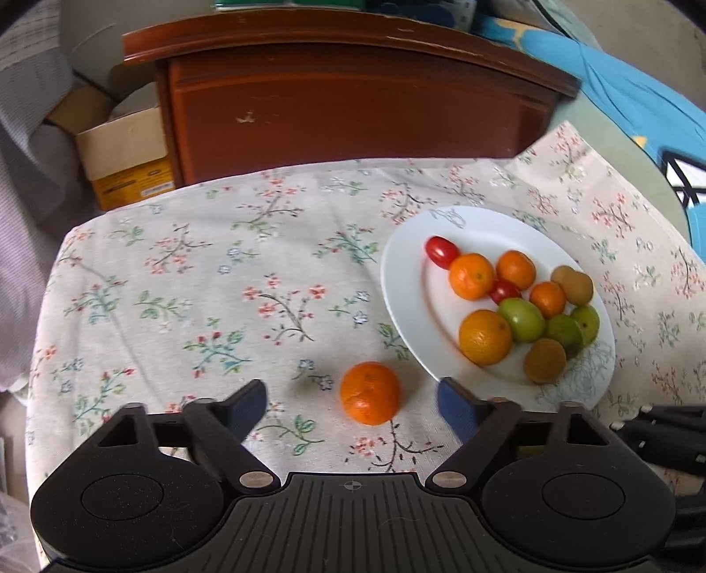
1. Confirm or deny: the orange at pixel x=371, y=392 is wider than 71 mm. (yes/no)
no
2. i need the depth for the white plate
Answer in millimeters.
211 mm
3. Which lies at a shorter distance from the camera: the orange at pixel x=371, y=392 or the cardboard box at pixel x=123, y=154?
the orange
